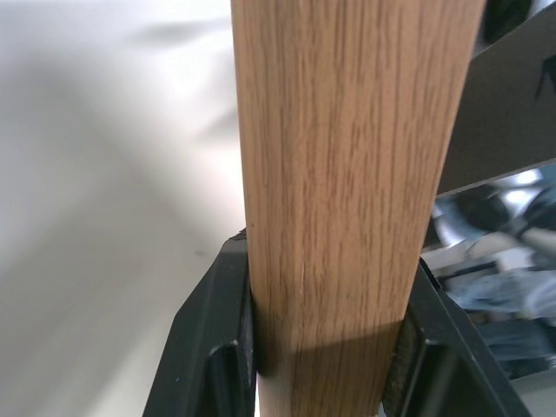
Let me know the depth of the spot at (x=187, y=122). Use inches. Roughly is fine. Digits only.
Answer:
9
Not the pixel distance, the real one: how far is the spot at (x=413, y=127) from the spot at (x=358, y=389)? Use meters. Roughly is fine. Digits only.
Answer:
0.05
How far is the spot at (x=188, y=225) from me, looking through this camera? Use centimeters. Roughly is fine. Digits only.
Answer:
20
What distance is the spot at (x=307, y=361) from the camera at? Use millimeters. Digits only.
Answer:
64
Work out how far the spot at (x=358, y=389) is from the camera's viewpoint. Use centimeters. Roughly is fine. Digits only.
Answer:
7
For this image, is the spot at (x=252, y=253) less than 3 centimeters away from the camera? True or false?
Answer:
False
